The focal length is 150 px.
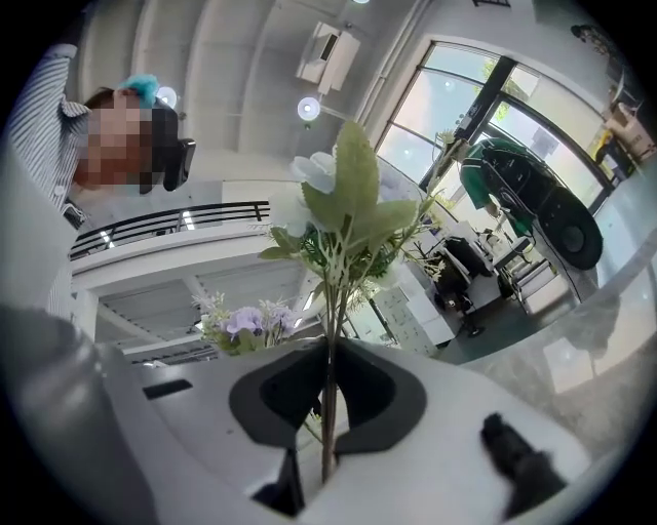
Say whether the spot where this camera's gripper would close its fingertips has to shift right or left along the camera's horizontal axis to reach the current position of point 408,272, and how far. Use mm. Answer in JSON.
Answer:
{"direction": "right", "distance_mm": 1502}

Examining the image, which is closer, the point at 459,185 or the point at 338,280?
the point at 338,280

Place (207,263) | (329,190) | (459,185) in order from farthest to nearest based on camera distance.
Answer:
(459,185) → (207,263) → (329,190)

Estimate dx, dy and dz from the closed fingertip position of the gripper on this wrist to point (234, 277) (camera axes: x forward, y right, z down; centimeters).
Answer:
(228.4, -164.5, 21.1)

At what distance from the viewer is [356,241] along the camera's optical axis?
0.362 ft

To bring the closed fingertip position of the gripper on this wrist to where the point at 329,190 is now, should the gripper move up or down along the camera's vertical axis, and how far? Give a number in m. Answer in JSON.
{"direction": "up", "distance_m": 0.103}

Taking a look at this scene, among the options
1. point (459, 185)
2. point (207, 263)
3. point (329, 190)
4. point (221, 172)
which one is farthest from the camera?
point (221, 172)

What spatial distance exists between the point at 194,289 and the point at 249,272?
0.931 metres

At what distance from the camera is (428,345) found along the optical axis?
2.613 m

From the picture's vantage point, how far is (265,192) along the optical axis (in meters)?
3.275

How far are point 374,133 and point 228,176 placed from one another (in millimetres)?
3747

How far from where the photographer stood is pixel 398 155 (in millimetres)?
3082

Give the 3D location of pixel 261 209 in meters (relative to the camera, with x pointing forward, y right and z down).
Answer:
(2.596, -1.272, -0.951)

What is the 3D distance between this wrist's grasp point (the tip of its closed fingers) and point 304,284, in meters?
3.423

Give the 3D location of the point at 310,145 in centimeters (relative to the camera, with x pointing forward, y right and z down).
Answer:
(399.6, -62.7, -352.3)

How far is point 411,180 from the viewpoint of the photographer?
2980mm

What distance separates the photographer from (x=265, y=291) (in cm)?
321.1

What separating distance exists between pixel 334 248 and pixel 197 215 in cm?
303.5

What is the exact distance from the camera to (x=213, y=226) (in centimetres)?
215.6

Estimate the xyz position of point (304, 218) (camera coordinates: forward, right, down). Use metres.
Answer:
(0.118, -0.021, -0.034)

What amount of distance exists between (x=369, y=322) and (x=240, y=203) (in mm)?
4752

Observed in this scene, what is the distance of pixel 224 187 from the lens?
9.562ft

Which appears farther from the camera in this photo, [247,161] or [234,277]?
[247,161]

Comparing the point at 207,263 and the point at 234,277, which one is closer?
the point at 207,263

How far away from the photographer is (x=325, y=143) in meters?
4.117

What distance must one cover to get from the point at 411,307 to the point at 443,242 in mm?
1374

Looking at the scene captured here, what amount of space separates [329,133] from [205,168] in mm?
3554
